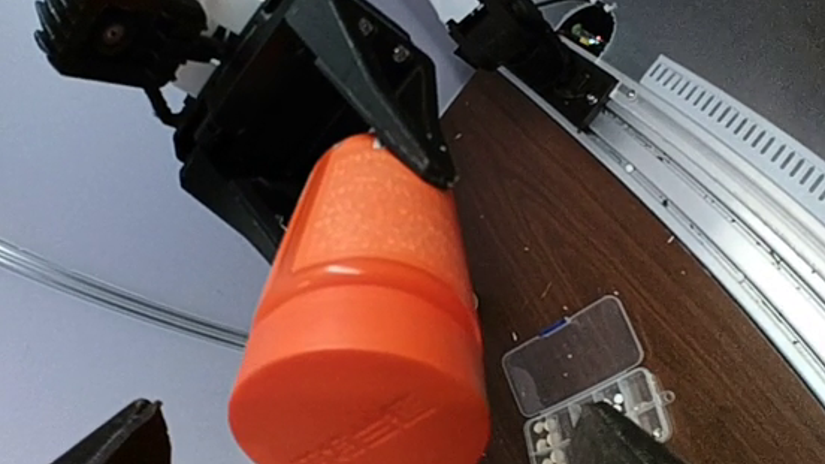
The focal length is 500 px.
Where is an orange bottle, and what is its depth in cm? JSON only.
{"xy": [357, 401], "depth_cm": 8.2}
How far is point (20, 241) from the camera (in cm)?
77.9
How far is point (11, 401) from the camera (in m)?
0.587
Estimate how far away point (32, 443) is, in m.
0.558
